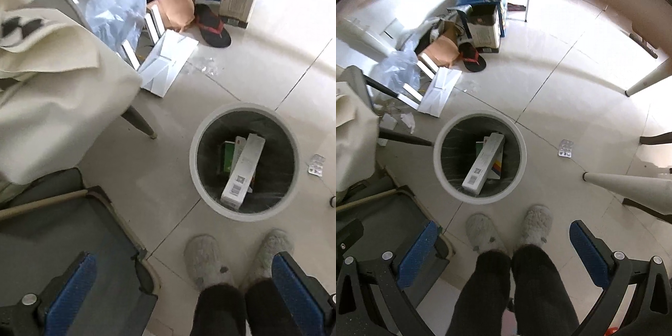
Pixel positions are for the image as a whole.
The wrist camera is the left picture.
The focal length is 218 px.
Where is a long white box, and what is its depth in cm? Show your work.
Location: (243, 171)
Edge pixels: (232, 167), (254, 175)
Span in the image = √((254 - 232)² + (175 - 167)²) = 23 px
Physical span ≈ 5.2 cm
Depth = focal length × physical span / span in the image = 218 × 5.2 / 23 = 49.3 cm
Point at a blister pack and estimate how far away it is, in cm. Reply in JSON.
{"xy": [316, 165], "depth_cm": 66.7}
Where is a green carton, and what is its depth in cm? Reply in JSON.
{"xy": [226, 158], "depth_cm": 56.9}
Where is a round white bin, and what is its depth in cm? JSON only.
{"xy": [197, 180], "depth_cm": 43.1}
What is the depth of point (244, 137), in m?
0.566
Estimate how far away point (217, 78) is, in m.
0.671
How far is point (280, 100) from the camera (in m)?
0.663
